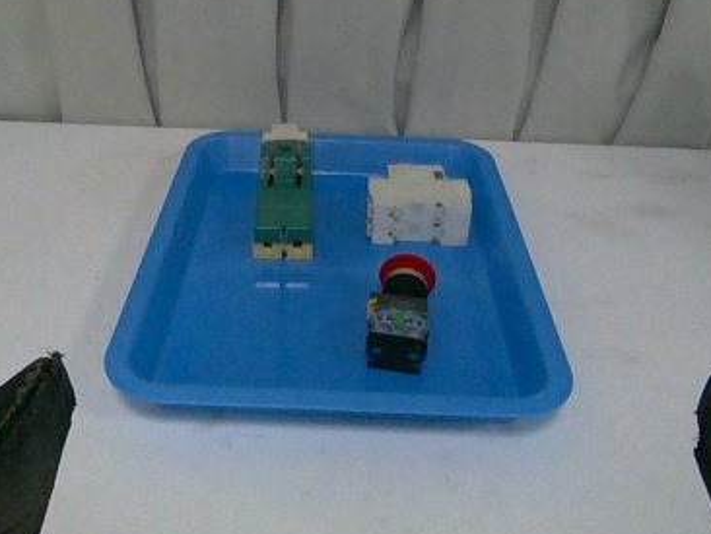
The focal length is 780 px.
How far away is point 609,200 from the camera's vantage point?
0.669 metres

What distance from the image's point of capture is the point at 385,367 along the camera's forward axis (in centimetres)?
47.7

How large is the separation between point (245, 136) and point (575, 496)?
0.397 m

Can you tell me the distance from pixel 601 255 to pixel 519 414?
0.733ft

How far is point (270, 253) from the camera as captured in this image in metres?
0.562

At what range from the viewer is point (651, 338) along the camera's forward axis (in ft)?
1.718

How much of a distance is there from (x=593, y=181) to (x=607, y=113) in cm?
8.3

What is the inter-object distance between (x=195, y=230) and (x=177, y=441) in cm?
20.5

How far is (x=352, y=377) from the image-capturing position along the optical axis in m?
0.473

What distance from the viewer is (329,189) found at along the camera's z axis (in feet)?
2.146

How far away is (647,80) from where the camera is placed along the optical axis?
705 millimetres

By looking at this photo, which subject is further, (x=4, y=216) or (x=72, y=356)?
(x=4, y=216)

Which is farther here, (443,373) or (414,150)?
(414,150)

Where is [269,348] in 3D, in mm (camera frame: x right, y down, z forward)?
(-55, 50, 489)

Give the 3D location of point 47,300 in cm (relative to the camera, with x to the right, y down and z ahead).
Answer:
(-21.0, 2.2, 51.9)

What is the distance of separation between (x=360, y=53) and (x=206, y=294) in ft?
0.900

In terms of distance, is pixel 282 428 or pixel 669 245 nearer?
pixel 282 428

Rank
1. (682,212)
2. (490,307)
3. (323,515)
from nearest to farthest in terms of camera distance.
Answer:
(323,515) < (490,307) < (682,212)

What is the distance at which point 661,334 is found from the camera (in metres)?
0.528

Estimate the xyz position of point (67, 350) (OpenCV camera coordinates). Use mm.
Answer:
(-180, 52, 479)

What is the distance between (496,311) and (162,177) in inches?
12.21

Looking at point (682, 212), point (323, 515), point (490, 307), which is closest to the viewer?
point (323, 515)

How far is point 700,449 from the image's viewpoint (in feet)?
0.340
